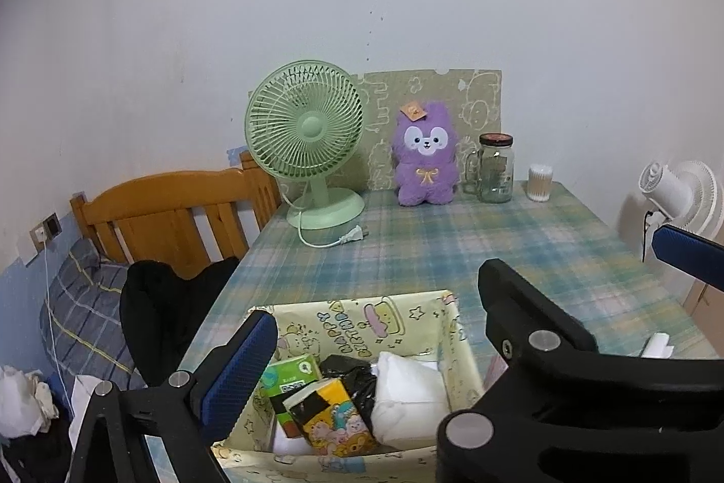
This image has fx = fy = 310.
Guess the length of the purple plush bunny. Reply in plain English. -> The longest visible dimension of the purple plush bunny is 18.2 cm.
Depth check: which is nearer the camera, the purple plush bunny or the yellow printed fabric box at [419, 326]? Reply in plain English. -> When the purple plush bunny and the yellow printed fabric box at [419, 326] are compared by distance to the camera, the closer is the yellow printed fabric box.
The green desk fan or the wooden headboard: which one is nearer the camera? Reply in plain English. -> Between the green desk fan and the wooden headboard, the one closer to the camera is the green desk fan.
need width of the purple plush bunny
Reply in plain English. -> The width of the purple plush bunny is 12.7 cm.
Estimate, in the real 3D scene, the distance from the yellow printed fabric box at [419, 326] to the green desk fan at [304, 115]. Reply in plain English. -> The yellow printed fabric box at [419, 326] and the green desk fan at [304, 115] sit about 37.4 cm from each other.
